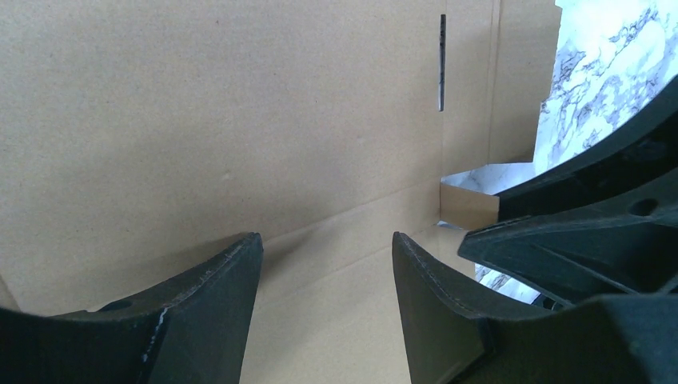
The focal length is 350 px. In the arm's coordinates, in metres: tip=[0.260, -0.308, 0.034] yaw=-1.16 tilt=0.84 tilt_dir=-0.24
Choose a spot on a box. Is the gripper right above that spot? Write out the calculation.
Box: pixel (210, 120)
Going straight down, the gripper lands at: (304, 227)
Offset right in the image ~ -0.039 m
Offset up in the image ~ 0.051 m
Image right, in the arm's axes = (cos(yaw), sin(yaw)) = (cos(-1.16), sin(-1.16)) = (0.399, -0.917)
Image up, in the arm's axes = (-sin(yaw), cos(yaw)) = (0.917, 0.399)
Move = offset right * image right + offset up * image up = -0.039 * (0.399, -0.917) + 0.051 * (0.917, 0.399) = (0.031, 0.056) m
Goal = tip + move = (0.260, -0.308) + (0.031, 0.056) = (0.291, -0.252) m
Length of the move = sqrt(0.031**2 + 0.056**2) = 0.064 m
Lined up (within 0.02 m)? 0.064 >= 0.02, so no
